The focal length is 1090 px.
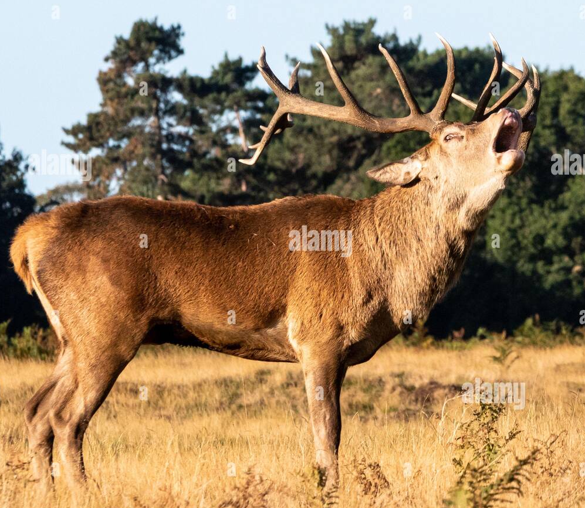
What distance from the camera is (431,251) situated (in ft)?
25.7

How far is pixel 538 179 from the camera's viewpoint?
42.1m

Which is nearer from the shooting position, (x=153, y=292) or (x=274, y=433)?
(x=153, y=292)

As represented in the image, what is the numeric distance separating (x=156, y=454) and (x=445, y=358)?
10.0 metres

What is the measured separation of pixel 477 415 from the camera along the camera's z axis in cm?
765

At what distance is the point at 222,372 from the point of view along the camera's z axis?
1513 centimetres

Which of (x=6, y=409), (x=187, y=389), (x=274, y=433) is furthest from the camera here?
(x=187, y=389)

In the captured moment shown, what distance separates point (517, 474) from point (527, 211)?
35.7 meters

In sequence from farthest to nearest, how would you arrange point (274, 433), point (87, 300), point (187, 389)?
point (187, 389)
point (274, 433)
point (87, 300)

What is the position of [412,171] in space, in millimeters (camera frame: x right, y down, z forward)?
(883, -608, 7970)

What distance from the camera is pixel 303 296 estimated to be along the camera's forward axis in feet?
24.8

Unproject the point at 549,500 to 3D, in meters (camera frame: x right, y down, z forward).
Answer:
(1.52, 1.46, 6.37)

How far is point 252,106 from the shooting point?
149 feet

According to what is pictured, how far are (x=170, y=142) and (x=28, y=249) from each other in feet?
118

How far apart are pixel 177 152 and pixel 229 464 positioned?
118 feet

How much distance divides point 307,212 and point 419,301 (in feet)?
3.45

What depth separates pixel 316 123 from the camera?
47.1 metres

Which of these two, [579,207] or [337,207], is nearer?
[337,207]

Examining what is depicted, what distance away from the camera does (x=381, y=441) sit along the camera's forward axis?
8.75 metres

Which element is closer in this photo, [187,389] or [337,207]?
[337,207]

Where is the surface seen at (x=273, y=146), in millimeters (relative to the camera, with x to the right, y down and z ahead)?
(-805, -4641, 46823)

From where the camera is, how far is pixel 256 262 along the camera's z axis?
299 inches

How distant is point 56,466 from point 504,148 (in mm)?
3819
